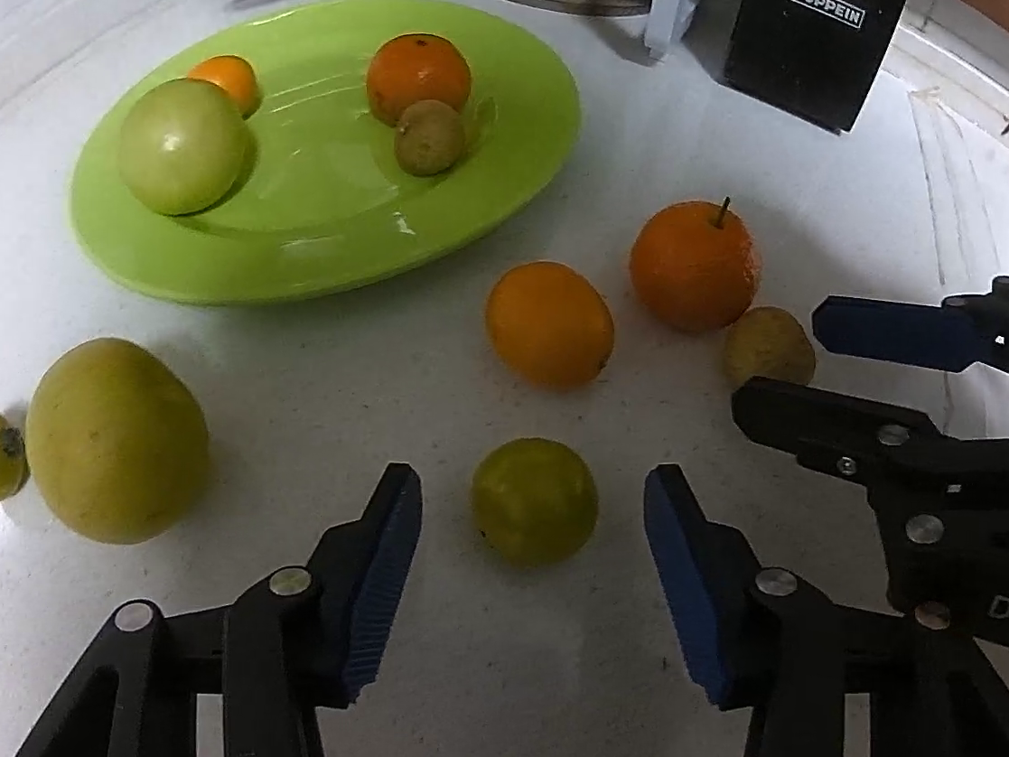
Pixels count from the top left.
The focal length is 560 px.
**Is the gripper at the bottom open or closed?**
It is open

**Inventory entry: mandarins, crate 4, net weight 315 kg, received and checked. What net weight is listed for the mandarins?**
315 kg

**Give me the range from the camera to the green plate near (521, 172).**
18.6 centimetres

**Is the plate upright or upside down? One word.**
Upright

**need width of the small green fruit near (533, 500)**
2.8 centimetres

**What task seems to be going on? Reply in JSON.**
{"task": "picking up fruit from a table"}

